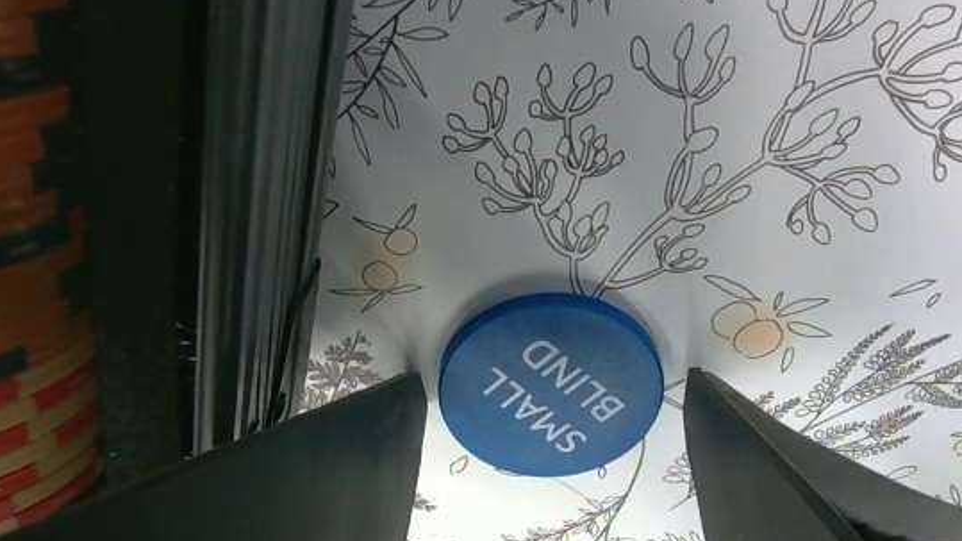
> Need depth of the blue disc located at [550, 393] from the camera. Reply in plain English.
Around 147 millimeters.
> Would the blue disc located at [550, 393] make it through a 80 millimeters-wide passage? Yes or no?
Yes
